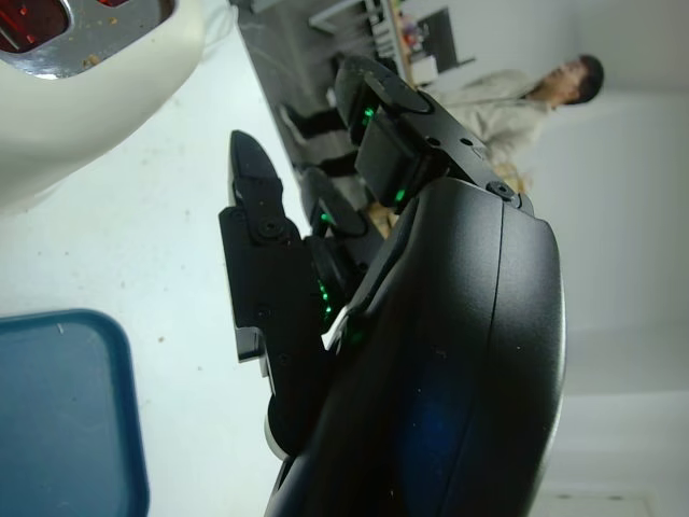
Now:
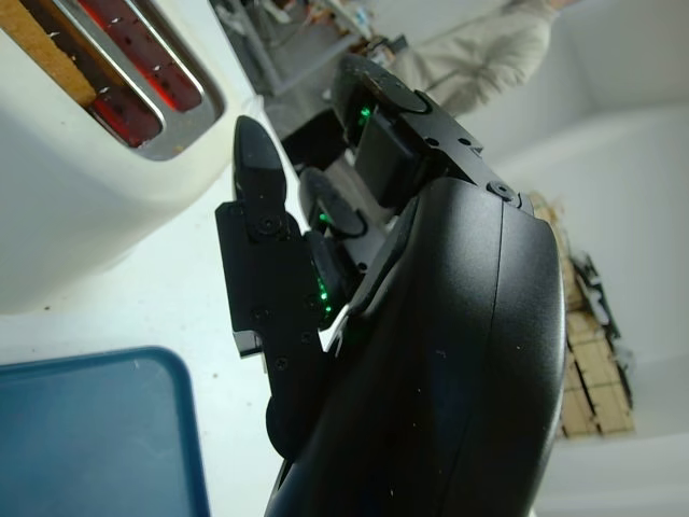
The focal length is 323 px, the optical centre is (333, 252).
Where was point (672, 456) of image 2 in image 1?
[583, 414]
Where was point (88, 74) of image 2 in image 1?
out of view
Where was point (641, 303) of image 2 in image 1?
[582, 279]
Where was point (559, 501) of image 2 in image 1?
hidden
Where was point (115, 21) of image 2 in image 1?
out of view
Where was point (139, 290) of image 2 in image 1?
[65, 238]
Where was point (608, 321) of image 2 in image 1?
hidden
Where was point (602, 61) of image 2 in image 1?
[599, 35]
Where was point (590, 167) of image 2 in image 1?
[565, 144]
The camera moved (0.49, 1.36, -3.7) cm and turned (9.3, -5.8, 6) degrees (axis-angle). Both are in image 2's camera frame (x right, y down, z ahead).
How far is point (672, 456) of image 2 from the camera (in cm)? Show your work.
Match in image 1: (583, 414)
Lens distortion: too large to triangulate
Estimated depth: about 258.0 cm
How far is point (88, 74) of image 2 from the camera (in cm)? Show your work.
Match in image 1: out of view, so can't triangulate
Estimated depth: about 13.0 cm
